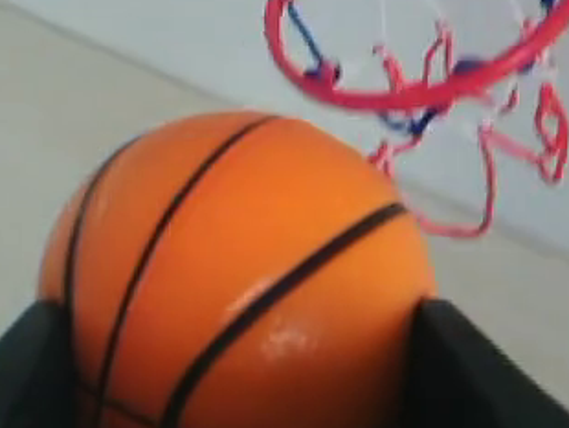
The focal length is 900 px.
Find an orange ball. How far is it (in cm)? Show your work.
Pixel: (237, 265)
Opposite edges: (75, 365), (432, 276)
Apparent size = sqrt((432 - 75)^2 + (365 - 276)^2) = 368 px
Actual size ≈ 4.7 cm
Distance from the camera = focal length * actual size / apparent size = 900 * 4.7 / 368 = 11.5 cm
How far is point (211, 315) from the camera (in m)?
0.103
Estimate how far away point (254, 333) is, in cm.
10.3
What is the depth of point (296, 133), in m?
0.122
